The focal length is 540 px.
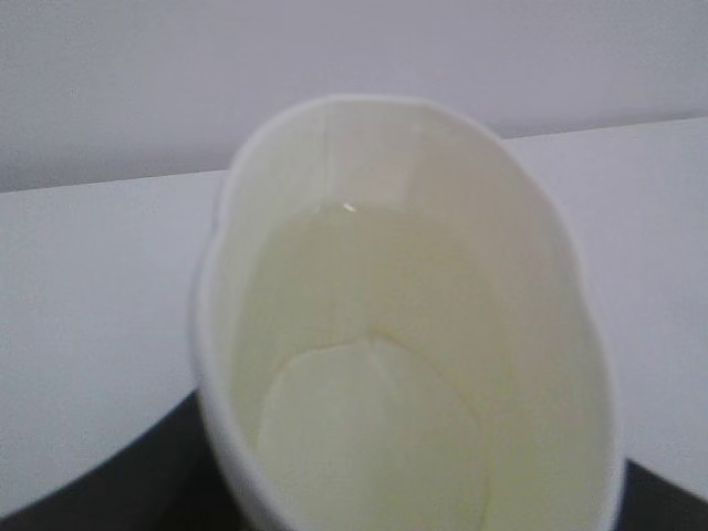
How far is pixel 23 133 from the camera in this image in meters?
0.317

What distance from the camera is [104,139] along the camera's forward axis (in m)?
0.342

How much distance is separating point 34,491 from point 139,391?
50 millimetres

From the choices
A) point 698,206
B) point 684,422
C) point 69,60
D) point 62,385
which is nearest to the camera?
point 62,385

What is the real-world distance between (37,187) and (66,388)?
0.580 ft

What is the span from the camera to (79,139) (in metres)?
0.335

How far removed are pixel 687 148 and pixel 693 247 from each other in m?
0.188

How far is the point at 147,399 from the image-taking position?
0.729 ft

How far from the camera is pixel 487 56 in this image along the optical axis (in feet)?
1.399

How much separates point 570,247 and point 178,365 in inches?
9.67

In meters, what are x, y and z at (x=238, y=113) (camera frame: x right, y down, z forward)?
(-0.078, -0.091, 0.369)

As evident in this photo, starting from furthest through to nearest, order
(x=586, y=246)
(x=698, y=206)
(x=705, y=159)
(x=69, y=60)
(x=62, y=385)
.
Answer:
(x=705, y=159)
(x=698, y=206)
(x=586, y=246)
(x=69, y=60)
(x=62, y=385)

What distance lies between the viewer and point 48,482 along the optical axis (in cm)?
19.1

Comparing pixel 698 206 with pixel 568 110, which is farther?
pixel 568 110

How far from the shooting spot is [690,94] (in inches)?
22.74

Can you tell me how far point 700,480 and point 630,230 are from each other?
196 millimetres

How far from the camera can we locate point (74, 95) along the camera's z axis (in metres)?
0.314

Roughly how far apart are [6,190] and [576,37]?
436 mm

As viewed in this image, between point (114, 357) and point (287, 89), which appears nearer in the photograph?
point (114, 357)

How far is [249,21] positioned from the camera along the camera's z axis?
0.325 metres

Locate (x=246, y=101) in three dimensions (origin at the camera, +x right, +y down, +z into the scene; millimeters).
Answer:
(-72, -98, 365)

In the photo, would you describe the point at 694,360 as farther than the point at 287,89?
No

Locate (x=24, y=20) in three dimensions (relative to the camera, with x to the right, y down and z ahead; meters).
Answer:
(-0.165, -0.114, 0.274)
